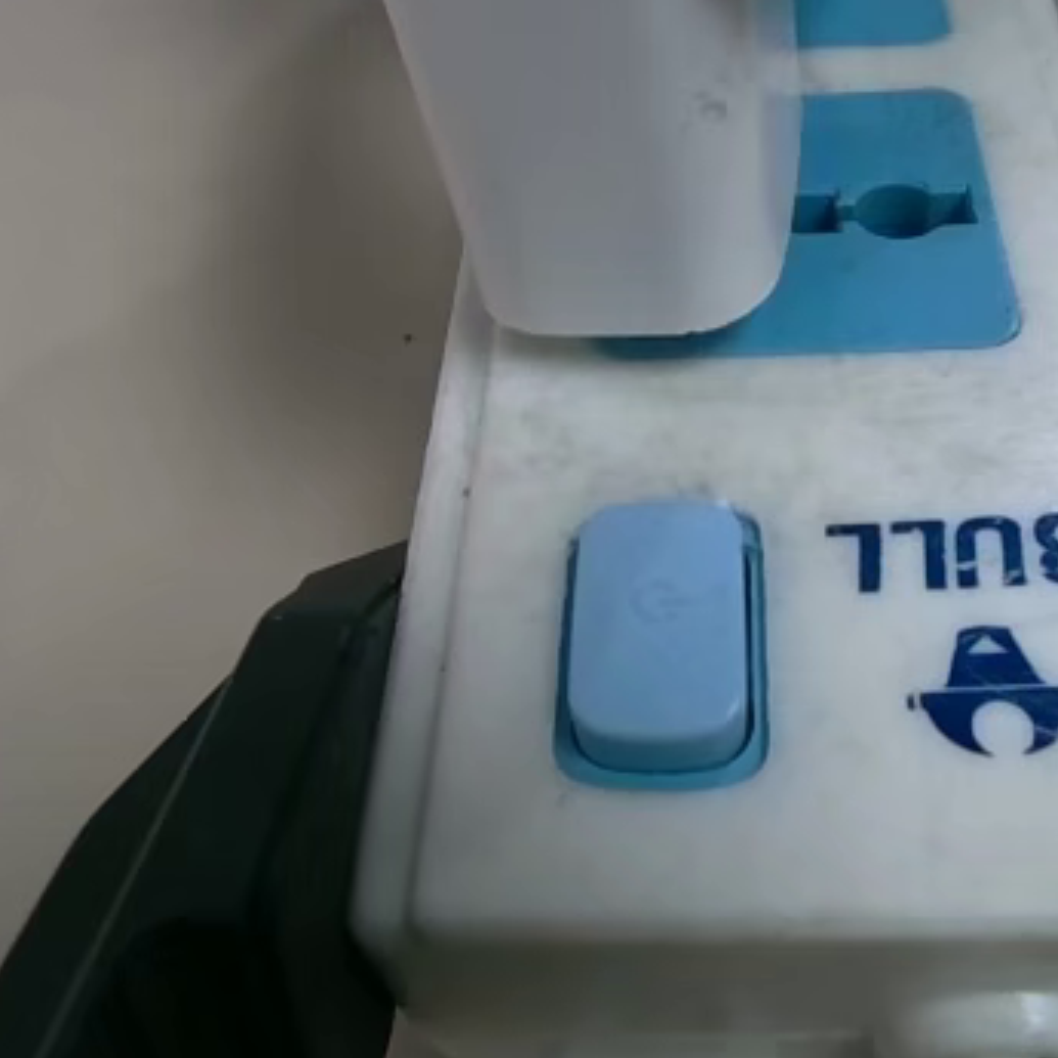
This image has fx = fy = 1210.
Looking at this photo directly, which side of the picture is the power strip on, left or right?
right
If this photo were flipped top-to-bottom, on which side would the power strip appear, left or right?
right
